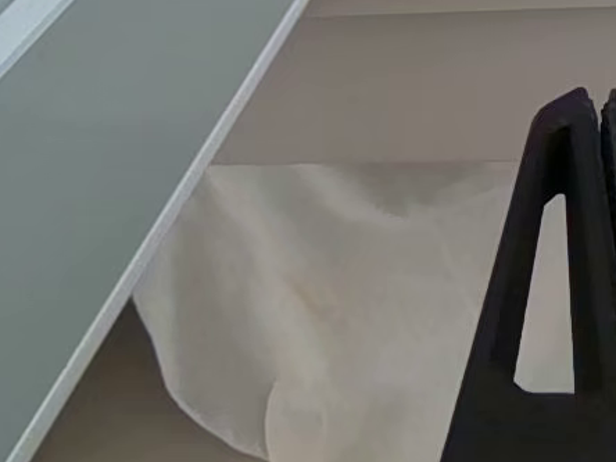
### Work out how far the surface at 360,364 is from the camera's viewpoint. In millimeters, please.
688 millimeters

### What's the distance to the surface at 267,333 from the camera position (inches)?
27.7 inches

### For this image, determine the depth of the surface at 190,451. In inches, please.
32.3 inches

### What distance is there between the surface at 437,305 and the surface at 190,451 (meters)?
0.294 meters

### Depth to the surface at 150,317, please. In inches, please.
27.6 inches

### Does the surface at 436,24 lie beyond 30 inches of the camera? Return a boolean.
False

